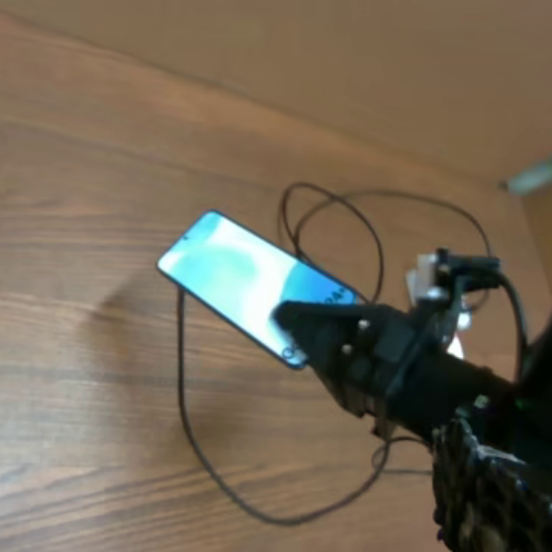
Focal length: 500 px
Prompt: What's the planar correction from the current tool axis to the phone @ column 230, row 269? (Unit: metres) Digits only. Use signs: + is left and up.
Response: [-0.022, -0.102]

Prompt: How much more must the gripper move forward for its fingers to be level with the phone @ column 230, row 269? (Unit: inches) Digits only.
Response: 11.8

